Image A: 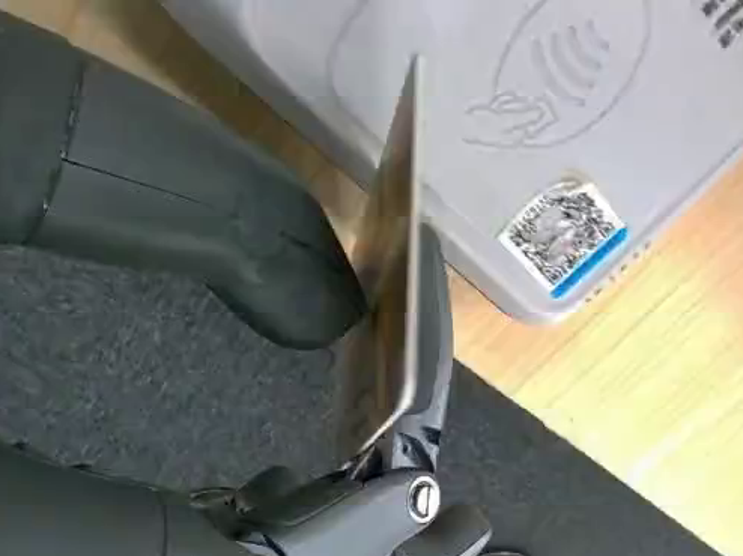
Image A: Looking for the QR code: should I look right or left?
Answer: right
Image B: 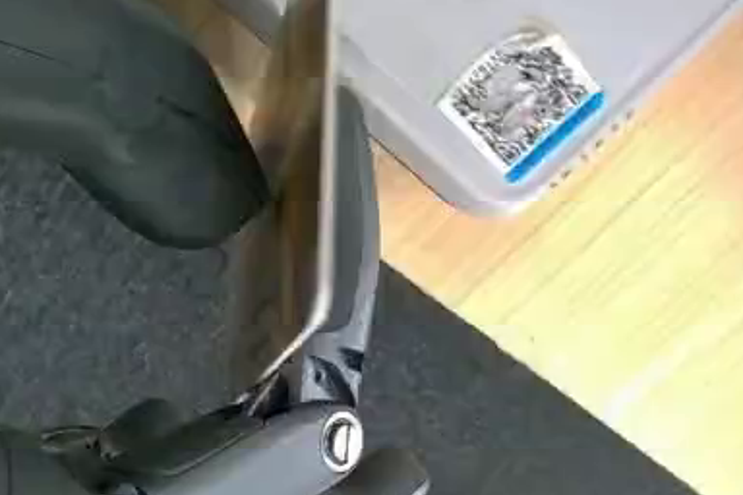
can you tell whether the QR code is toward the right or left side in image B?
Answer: right
